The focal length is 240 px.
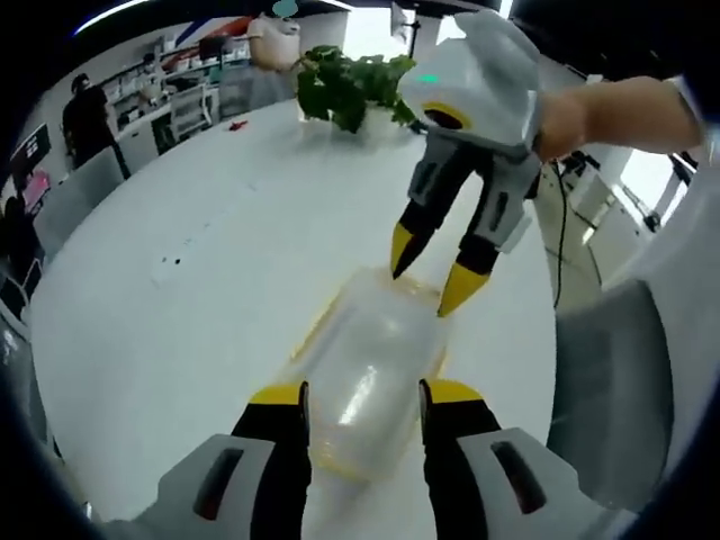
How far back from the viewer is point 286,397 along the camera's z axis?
86 mm

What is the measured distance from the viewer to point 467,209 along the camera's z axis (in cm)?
45.4

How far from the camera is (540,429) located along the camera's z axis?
0.194 meters

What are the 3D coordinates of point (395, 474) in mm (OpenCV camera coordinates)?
(29, 199, 170)

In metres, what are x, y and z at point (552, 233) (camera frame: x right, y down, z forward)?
(1.972, -0.401, 1.930)

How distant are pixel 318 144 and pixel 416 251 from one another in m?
0.529

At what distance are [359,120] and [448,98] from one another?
555 millimetres

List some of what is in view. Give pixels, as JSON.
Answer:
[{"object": "clear plastic yellow-latched food container", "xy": [366, 377]}]

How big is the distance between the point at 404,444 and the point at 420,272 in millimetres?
226

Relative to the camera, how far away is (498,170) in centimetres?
12.5

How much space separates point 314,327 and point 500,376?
9.30 inches

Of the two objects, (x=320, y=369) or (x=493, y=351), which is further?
(x=493, y=351)

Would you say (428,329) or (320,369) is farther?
(428,329)

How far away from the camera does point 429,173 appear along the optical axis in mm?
168

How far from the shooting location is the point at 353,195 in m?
0.433

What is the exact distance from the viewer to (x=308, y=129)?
651mm

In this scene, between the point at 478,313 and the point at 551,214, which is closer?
the point at 478,313

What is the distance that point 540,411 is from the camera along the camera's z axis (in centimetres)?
21.0
